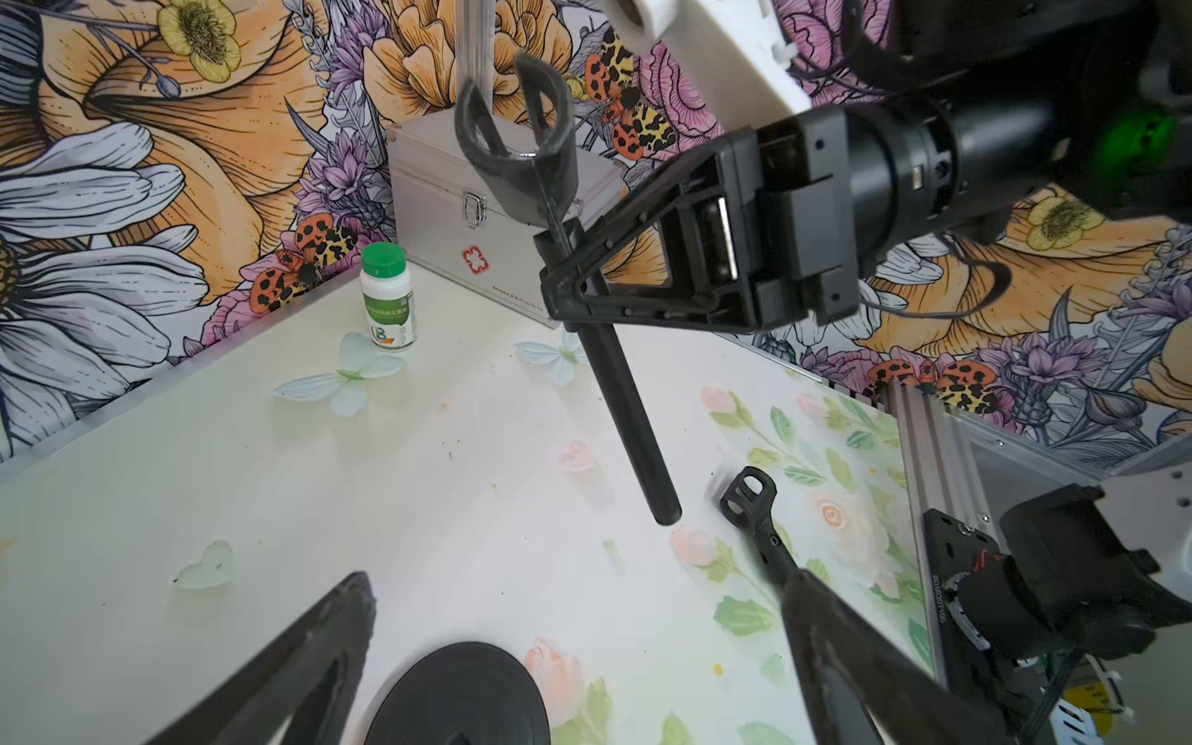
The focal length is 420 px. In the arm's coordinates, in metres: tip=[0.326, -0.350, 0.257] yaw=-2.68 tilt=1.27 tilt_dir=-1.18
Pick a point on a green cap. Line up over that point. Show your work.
Green cap: pixel (384, 260)
Going straight down, the gripper lands at: (508, 738)
Gap right in the picture: about -0.166 m
Gap up in the picture: about 0.326 m
Picture right, in the arm's axes = (cos(yaw), sin(yaw)) = (cos(-2.68), sin(-2.68)) = (-0.895, -0.445)
Picture up, in the arm's axes = (-sin(yaw), cos(yaw)) = (0.445, -0.895)
Move = gap right * picture right + gap up * picture up = -0.166 * (-0.895, -0.445) + 0.326 * (0.445, -0.895) = (0.294, -0.218) m
Target = tip + move = (0.326, -0.350) + (0.294, -0.218) = (0.620, -0.568) m
Distance to move = sqrt(0.294^2 + (-0.218)^2) = 0.366 m
Lined up before the move (within 0.02 m)? 0.366 >= 0.02, so no
